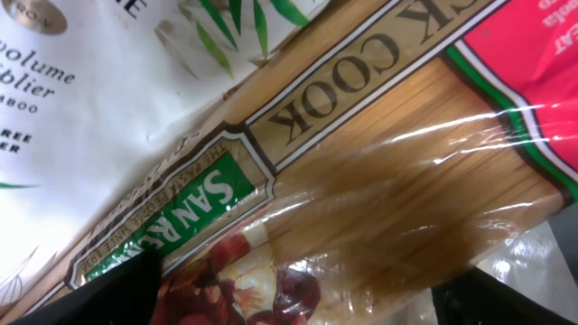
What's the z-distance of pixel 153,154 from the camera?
8 cm
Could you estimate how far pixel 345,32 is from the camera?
7 cm
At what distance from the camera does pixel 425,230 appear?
7 cm
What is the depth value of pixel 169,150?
8 cm
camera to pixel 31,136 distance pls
8 cm
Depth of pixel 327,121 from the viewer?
7 cm
